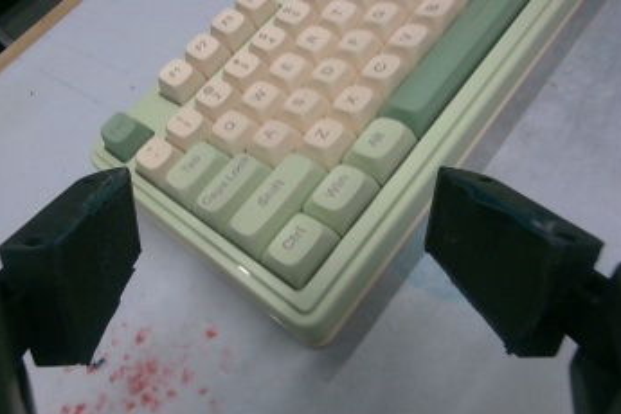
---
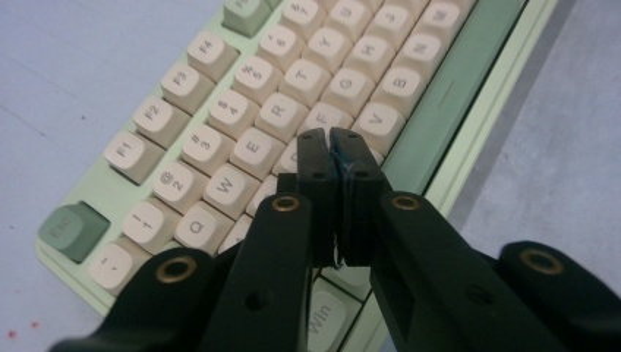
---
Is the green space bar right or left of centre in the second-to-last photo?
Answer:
right
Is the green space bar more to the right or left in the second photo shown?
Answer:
right
